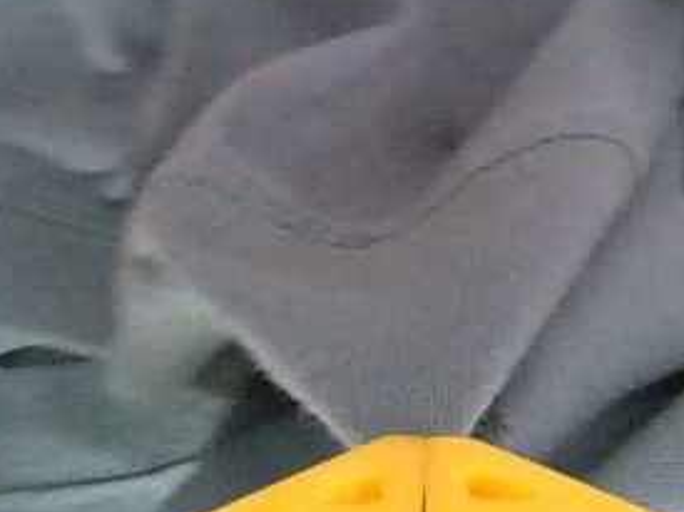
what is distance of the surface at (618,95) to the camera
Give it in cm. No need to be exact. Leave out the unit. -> 16
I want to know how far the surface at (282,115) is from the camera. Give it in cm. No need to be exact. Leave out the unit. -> 18
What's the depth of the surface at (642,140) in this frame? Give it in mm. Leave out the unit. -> 154
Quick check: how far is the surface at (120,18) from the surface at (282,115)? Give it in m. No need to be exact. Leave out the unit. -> 0.06
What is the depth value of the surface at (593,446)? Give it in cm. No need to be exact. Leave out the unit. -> 14
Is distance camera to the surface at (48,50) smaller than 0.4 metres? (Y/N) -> Y
